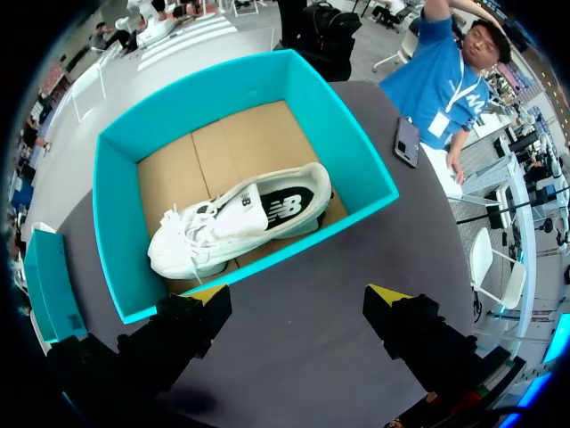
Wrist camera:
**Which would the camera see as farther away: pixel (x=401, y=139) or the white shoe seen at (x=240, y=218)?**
pixel (x=401, y=139)

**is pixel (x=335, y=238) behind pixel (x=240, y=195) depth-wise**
yes

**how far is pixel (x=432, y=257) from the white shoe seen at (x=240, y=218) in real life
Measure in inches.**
16.4 in

